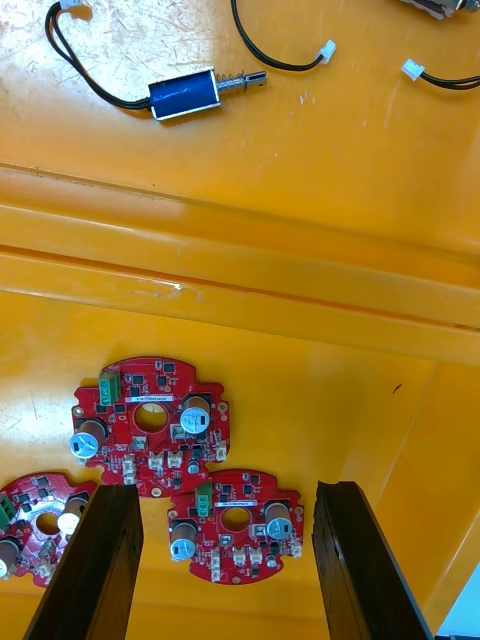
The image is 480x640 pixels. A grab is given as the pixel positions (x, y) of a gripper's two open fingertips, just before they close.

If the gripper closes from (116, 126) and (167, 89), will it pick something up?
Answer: No

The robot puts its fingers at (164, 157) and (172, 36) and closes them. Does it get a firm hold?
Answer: Yes

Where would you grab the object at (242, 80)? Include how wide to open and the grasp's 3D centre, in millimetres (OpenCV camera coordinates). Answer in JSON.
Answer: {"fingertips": [[173, 50], [183, 146]], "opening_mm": 39, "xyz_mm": [-23, -94, 175]}

